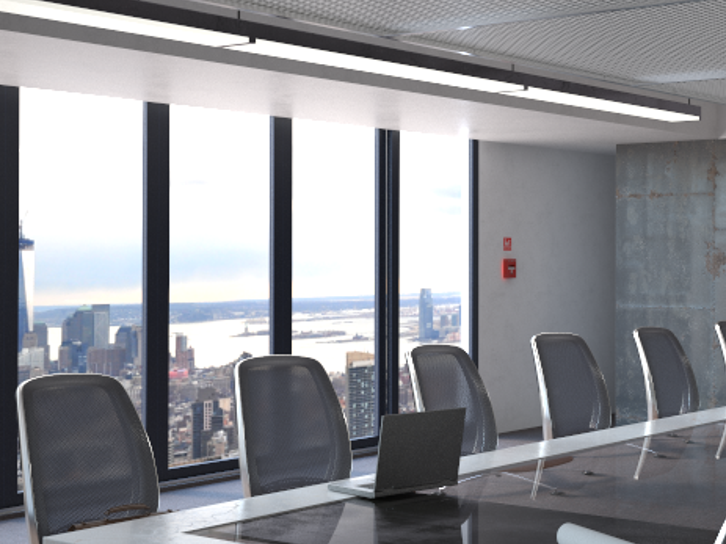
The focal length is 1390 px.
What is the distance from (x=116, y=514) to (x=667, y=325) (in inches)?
308

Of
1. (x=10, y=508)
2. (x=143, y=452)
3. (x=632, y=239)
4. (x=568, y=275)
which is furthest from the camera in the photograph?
(x=568, y=275)

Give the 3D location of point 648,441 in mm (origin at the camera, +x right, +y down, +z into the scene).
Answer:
(1239, 739, 5973)

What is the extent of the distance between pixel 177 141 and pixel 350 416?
2.65 m

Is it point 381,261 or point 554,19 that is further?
point 381,261

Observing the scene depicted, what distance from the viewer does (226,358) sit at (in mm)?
9946

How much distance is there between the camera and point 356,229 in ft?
35.9

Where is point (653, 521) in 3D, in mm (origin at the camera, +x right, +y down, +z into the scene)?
(878, 759, 4169)

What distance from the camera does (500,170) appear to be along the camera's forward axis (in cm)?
1219

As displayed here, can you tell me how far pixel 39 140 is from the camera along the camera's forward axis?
880cm

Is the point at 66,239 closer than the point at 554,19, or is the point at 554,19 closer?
the point at 554,19

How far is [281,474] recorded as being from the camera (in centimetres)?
532

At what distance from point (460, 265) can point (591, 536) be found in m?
8.20

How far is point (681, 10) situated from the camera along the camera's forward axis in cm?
419

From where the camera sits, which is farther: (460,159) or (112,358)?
(460,159)

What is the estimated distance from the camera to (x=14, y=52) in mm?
6993

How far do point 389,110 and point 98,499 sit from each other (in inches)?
208

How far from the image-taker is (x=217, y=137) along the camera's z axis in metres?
9.86

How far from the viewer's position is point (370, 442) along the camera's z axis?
11059 millimetres

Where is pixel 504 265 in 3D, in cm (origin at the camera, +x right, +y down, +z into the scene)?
(124, -5, 1222)

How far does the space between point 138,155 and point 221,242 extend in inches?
36.0

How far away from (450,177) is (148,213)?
125 inches

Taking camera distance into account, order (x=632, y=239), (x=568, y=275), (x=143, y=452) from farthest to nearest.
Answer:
(x=568, y=275) > (x=632, y=239) > (x=143, y=452)
